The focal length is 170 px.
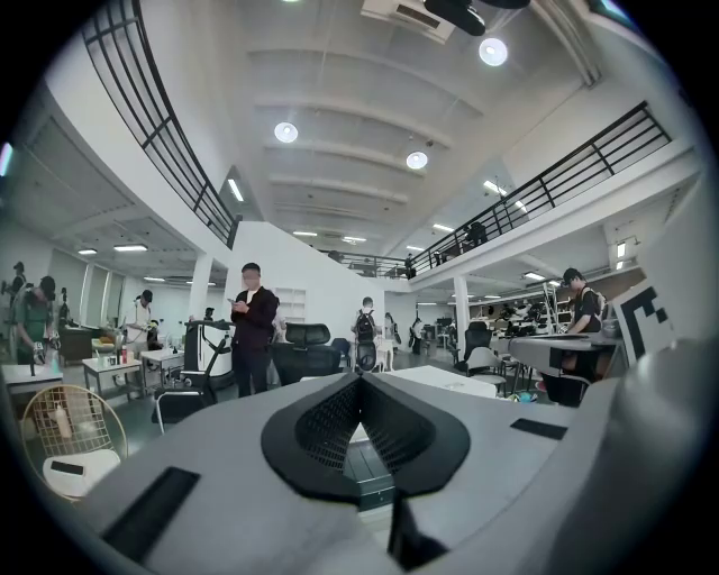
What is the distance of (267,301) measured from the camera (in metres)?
1.642

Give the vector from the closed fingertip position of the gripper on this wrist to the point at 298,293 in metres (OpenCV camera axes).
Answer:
(-1.471, 0.057, 3.774)

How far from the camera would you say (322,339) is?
3.904ft

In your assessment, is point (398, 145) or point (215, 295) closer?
point (398, 145)

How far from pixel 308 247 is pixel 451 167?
16.720ft

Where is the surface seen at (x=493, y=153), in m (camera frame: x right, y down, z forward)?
(3.415, -3.483, 2.967)

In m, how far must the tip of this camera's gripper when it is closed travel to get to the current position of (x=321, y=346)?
1.136

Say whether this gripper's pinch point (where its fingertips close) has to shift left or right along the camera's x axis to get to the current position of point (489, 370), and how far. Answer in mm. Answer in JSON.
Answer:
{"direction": "right", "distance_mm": 2075}

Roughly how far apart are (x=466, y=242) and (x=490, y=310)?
210.5 centimetres

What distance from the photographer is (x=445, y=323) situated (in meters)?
7.932

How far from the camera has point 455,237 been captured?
4.599 m

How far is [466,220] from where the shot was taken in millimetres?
6739

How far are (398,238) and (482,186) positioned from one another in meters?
4.264

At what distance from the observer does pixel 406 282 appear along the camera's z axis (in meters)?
6.616

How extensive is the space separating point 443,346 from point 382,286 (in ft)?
14.871

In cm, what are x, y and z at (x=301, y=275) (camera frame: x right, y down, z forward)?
(-143.9, -32.8, 404.7)

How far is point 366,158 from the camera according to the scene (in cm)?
482.4

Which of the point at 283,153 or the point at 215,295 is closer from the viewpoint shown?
the point at 283,153

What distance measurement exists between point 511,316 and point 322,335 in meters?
3.896

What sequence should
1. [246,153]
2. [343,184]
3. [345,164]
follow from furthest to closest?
[343,184] > [345,164] > [246,153]

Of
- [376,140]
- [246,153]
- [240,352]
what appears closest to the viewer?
[240,352]

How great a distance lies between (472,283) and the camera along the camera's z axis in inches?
207.11

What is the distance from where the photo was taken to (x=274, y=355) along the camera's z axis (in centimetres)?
117.9

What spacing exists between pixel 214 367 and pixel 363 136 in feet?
22.112

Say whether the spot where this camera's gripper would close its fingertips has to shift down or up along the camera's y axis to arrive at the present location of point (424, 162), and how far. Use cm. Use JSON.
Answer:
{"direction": "up", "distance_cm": 326.6}

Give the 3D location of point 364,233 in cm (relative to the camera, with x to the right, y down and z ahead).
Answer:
(23.5, -303.8, 893.7)

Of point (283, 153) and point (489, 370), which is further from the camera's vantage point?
point (283, 153)
